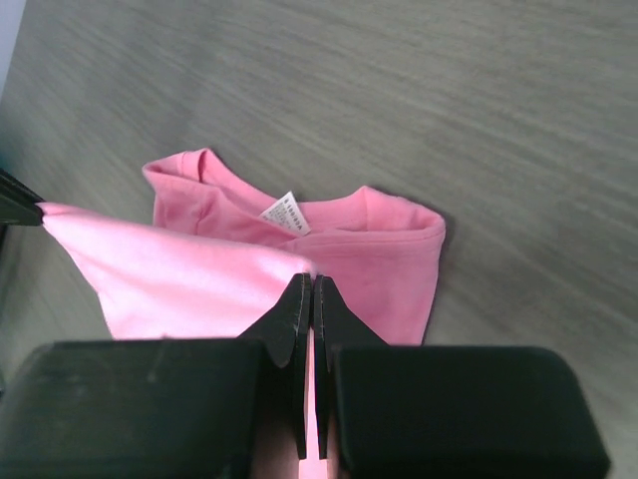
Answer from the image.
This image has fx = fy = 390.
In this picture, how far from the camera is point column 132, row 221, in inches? Maybe 14.8 in.
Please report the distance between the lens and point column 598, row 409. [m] 0.167 m, roughly.
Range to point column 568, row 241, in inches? Point column 568, row 241 sits about 6.9 in away.
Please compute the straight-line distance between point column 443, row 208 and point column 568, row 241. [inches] ~2.4 in
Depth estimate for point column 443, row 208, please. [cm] Close to 20.9 cm.
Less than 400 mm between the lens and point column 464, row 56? Yes
